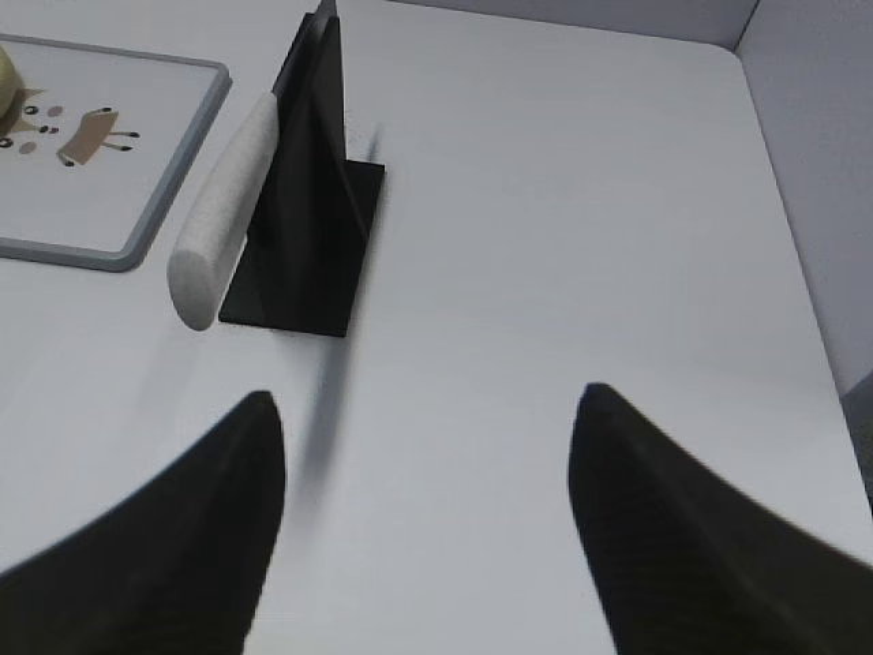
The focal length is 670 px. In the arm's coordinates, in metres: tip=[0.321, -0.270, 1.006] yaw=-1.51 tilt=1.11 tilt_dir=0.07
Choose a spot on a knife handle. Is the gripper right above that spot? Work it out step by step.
Knife handle: pixel (225, 210)
Going straight down, the gripper lands: below the image
Gap right in the image ≈ -0.082 m
Gap up in the image ≈ 0.142 m
Image right, in the arm's axes = (cos(yaw), sin(yaw)) = (cos(-1.51), sin(-1.51)) = (0.061, -0.998)
Image up, in the arm's axes = (-sin(yaw), cos(yaw)) = (0.998, 0.061)
Move = gap right * image right + gap up * image up = -0.082 * (0.061, -0.998) + 0.142 * (0.998, 0.061) = (0.137, 0.090) m
Goal = tip + move = (0.321, -0.270) + (0.137, 0.090) = (0.458, -0.180) m
Length of the move = sqrt(0.137^2 + 0.090^2) = 0.164 m
Lined up (within 0.02 m)? 0.164 >= 0.02, so no
